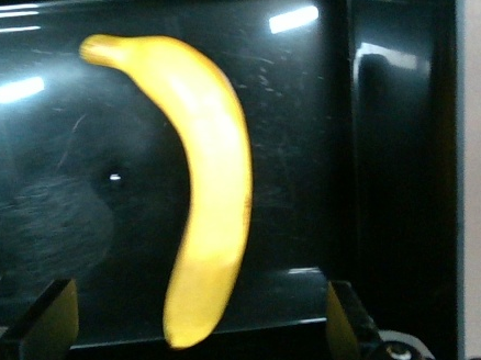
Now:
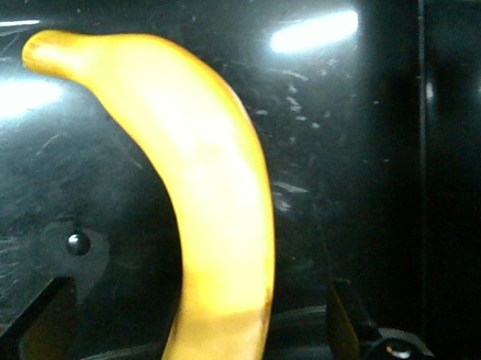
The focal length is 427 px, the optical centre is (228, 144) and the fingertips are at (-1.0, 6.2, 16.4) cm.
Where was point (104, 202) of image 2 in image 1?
[136, 150]
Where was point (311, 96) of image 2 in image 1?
[275, 74]
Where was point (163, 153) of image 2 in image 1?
[177, 116]
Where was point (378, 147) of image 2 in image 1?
[323, 108]
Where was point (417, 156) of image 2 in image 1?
[350, 114]
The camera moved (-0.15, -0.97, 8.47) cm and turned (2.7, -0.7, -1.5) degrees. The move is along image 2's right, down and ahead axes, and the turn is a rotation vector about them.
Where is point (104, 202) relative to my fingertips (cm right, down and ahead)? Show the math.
In image 1: (136, 150)
Lens distortion: small
Without the rotation = (136, 150) rotated by (-2.7, 0.7, 1.5) degrees = (141, 168)
Shift in x = 141 - 104 = 37 px
Pixels from centre = 141 - 228 = -87 px
Depth = (focal length × move right - pixels from centre × move ahead) / shift = (427 × (-0.15) - (-87) × 8.47) / 37 = (-64.05 - (-736.89)) / 37 = 672.84 / 37 = 18.2 cm
Right of the camera = (x - centre x) × depth / focal length = (104 - 228) × 18.2 / 427 = -5.3 cm
Down from the camera = (y - centre y) × depth / focal length = (202 - 144) × 18.2 / 427 = 2.5 cm
From the fingertips = (right, down, depth) - fingertips = (-5.3, 2.5, 18.2) - (-1.0, 6.2, 16.4) = (-4.3, -3.7, 1.8) cm
Is that point where the fingertips would close? no
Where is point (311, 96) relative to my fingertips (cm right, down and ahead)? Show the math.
In image 1: (275, 74)
Lens distortion: small
Without the rotation = (275, 74) rotated by (-2.7, 0.7, 1.5) degrees = (282, 96)
Shift in x = 282 - 311 = -29 px
Pixels from centre = 282 - 228 = 54 px
Depth = (focal length × move right - pixels from centre × move ahead) / shift = (427 × (-0.15) - 54 × 8.47) / (-29) = (-64.05 - 457.38) / (-29) = -521.43 / (-29) = 18.0 cm
Right of the camera = (x - centre x) × depth / focal length = (311 - 228) × 18.0 / 427 = 3.5 cm
Down from the camera = (y - centre y) × depth / focal length = (96 - 144) × 18.0 / 427 = -2.0 cm
From the fingertips = (right, down, depth) - fingertips = (3.5, -2.0, 18.0) - (-1.0, 6.2, 16.4) = (4.5, -8.2, 1.6) cm
Is that point where the fingertips would close? no
